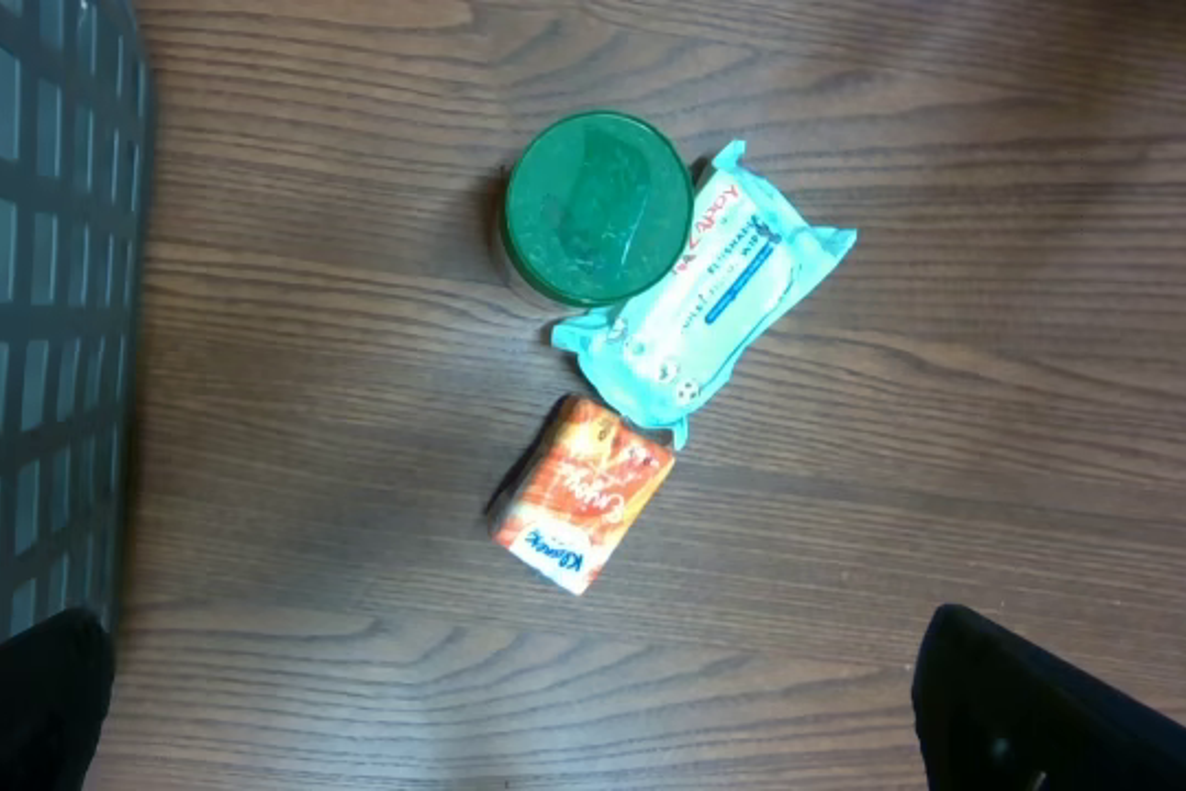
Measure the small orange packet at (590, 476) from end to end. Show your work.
Physical size ≈ 7.2 cm
Opposite edges: (532, 564), (624, 425)
Size in pixels = √((624 − 532)² + (564 − 425)²) = 167 px
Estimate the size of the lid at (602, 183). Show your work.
Physical size ≈ 6.6 cm
Opposite edges: (578, 306), (617, 112)
Size in pixels = √((617 − 578)² + (306 − 112)²) = 198 px
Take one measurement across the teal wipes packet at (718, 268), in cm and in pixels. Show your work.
Physical size ≈ 11.7 cm
Opposite edges: (606, 401), (781, 195)
Size in pixels = √((781 − 606)² + (401 − 195)²) = 270 px
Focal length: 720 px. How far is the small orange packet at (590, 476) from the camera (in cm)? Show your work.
Distance = focal length × physical size / size in pixels = 720 × 7.2 / 167 = 31.0 cm
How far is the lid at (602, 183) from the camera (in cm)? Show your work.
Distance = focal length × physical size / size in pixels = 720 × 6.6 / 198 = 24.0 cm
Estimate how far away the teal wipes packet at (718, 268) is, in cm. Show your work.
Distance = focal length × physical size / size in pixels = 720 × 11.7 / 270 = 31.2 cm
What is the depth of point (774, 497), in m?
0.343
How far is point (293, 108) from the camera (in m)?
0.316
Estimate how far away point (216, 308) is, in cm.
32.2
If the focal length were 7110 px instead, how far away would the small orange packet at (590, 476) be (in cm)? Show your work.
Distance = focal length × physical size / size in pixels = 7110 × 7.2 / 167 = 306.5 cm
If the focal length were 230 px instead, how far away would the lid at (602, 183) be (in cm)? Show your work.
Distance = focal length × physical size / size in pixels = 230 × 6.6 / 198 = 7.7 cm
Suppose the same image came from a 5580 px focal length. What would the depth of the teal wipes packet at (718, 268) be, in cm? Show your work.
Distance = focal length × physical size / size in pixels = 5580 × 11.7 / 270 = 241.8 cm
